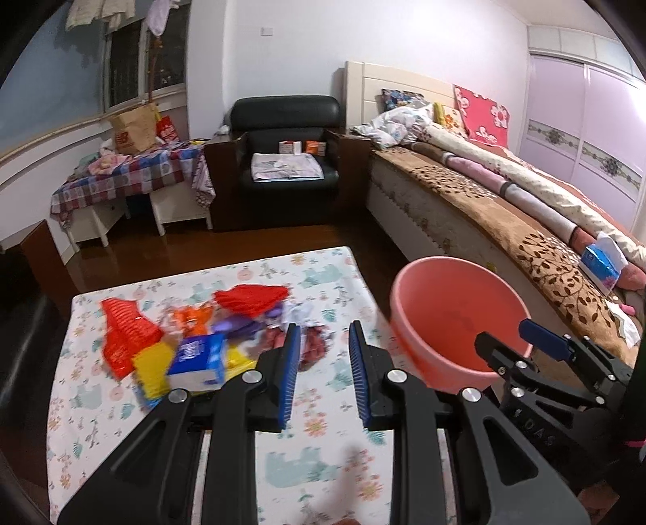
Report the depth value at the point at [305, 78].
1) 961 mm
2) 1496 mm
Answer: 2)
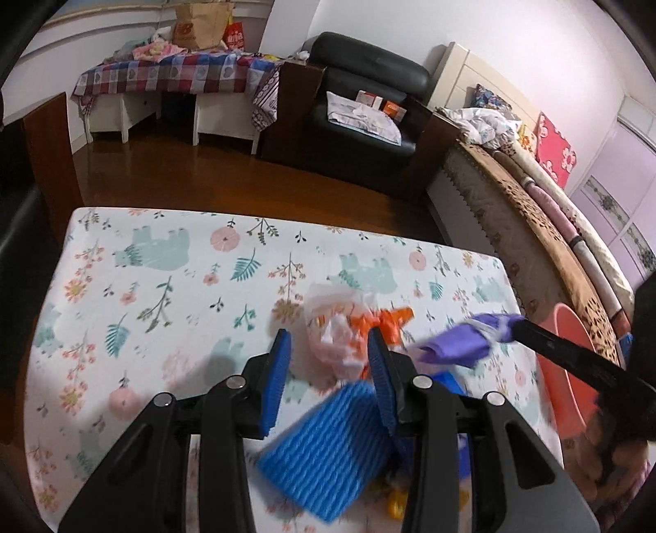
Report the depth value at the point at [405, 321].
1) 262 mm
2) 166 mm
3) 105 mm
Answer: 2)
